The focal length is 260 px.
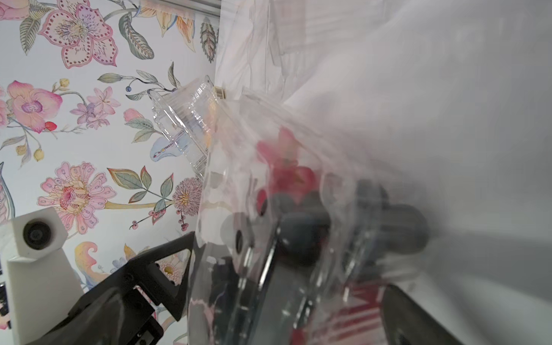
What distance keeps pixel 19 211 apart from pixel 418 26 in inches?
28.69

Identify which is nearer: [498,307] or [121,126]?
[498,307]

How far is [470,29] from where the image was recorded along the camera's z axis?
100 mm

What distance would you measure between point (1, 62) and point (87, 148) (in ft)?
0.737

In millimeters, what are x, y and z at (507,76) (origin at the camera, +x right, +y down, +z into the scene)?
(74, -29, 90)

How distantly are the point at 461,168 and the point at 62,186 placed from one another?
68.9 centimetres

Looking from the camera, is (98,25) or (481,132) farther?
(98,25)

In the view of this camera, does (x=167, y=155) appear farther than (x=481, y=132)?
Yes

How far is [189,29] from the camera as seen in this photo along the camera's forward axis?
0.615 m

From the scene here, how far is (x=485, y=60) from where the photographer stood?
96 millimetres

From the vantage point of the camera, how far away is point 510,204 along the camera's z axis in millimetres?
90

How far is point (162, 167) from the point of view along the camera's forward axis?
61.2cm

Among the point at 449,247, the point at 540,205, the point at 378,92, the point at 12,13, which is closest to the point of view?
the point at 540,205

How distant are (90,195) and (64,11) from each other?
38.3cm

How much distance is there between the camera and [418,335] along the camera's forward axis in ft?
0.269

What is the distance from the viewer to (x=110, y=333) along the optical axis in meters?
0.083

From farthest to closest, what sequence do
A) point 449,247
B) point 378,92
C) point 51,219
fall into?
point 51,219
point 378,92
point 449,247

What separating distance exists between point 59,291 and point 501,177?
0.258 m

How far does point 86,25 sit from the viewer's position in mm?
520

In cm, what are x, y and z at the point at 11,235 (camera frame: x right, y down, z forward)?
(-17.0, 3.8, 14.7)

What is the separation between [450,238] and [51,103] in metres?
0.704

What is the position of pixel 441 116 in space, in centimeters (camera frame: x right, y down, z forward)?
(6.5, -2.1, 10.9)

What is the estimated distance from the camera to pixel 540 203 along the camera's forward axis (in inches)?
3.29
